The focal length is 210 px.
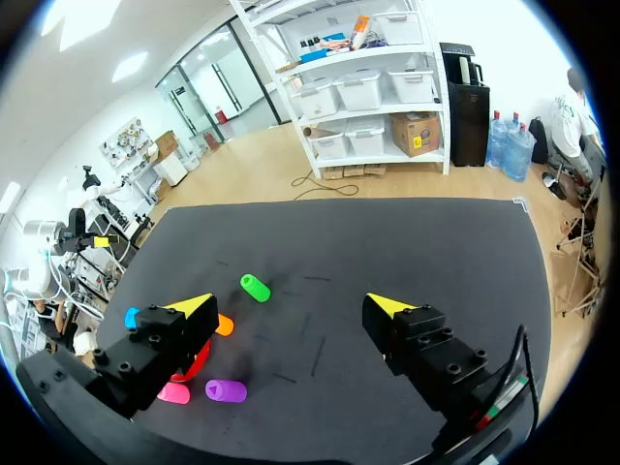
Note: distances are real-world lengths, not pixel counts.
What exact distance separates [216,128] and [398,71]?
3.623 metres

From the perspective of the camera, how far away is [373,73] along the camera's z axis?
1.058 metres

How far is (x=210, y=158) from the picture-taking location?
141.84 inches

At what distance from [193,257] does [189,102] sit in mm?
4150

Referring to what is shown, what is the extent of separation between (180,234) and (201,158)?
4.001 metres

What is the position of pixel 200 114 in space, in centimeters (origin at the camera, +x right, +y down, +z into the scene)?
(-198.0, -226.4, 338.0)

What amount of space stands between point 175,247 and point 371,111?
1.245 meters

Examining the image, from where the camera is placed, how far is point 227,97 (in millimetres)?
3061

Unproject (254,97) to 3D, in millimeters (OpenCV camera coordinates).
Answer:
(-740, -2207, 2958)

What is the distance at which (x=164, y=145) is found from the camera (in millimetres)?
3060

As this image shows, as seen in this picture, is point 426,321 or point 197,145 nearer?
point 426,321

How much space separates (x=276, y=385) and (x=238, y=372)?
68mm

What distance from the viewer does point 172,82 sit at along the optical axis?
2.754 metres

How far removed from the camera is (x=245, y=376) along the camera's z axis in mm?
242

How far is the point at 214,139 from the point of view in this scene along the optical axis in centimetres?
379.5

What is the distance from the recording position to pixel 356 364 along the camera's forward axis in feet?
0.686

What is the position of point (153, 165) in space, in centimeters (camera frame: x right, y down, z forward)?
(-280.3, -118.8, 314.6)

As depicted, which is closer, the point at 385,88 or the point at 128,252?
the point at 385,88

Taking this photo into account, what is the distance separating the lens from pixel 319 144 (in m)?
1.470

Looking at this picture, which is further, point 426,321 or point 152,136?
point 152,136

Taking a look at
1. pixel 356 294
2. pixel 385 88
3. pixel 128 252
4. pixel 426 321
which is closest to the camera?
pixel 426 321

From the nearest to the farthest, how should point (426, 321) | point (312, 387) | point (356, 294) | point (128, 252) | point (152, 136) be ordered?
point (426, 321) < point (312, 387) < point (356, 294) < point (128, 252) < point (152, 136)

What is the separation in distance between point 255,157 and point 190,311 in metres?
2.795
